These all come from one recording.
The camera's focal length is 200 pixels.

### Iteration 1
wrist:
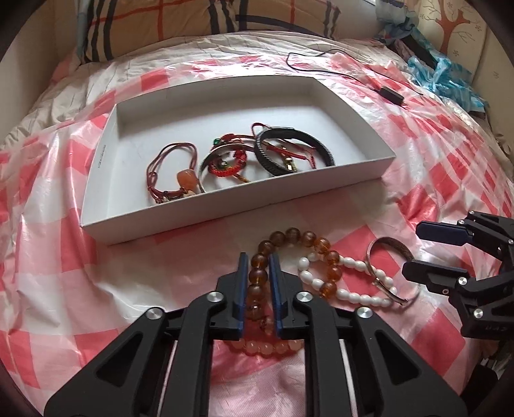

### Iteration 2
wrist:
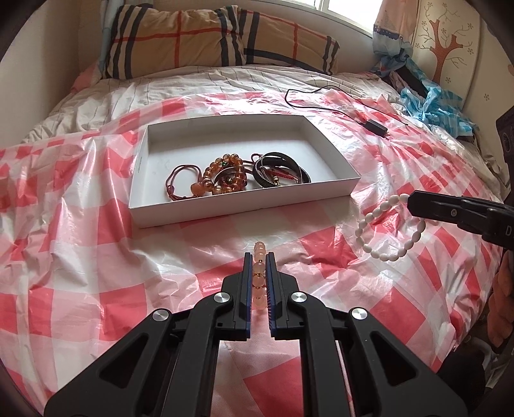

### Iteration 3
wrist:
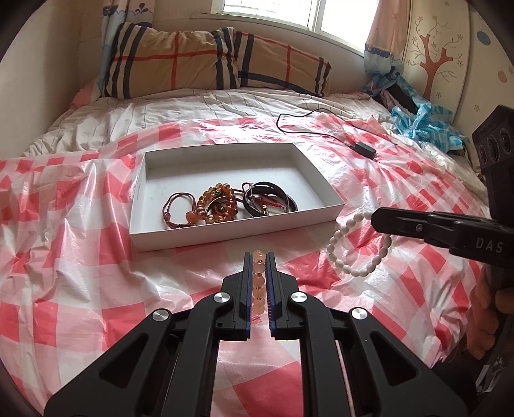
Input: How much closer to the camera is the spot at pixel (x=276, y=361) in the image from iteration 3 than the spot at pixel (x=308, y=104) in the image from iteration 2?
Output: 39.0 centimetres.
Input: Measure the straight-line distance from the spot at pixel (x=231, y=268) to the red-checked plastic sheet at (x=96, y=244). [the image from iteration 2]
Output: ~15.7 centimetres.
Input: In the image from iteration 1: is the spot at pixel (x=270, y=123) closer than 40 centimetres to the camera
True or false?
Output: True.
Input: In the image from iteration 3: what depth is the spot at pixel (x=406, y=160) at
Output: ~51.2 centimetres.
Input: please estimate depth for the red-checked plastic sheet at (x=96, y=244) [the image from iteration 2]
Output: ~16.6 centimetres.
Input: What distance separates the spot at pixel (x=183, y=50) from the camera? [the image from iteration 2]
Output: ~58.6 centimetres.
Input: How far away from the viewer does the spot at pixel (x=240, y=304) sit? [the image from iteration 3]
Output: ~7.8 centimetres.
